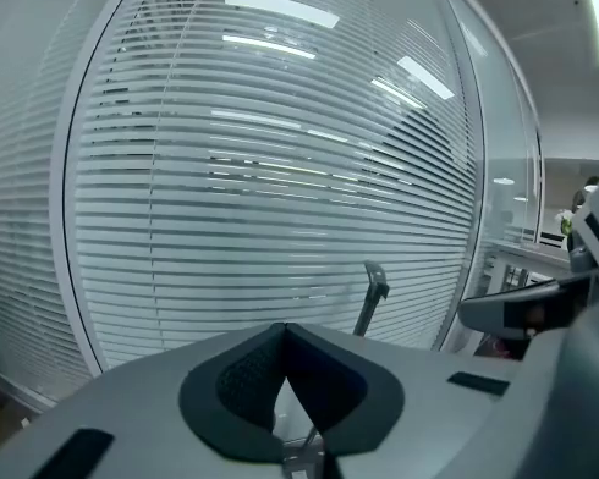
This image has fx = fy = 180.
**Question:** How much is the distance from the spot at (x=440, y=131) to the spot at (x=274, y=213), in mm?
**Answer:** around 496 mm

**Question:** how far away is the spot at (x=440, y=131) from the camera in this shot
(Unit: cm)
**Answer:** around 38.4 cm

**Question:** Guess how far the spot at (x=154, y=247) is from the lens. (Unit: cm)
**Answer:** around 23.0 cm

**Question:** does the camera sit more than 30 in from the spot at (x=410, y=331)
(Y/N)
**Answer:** N

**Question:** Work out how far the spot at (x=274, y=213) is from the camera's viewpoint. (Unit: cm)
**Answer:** around 28.4 cm

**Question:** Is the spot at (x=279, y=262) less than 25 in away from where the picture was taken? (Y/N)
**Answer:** Y

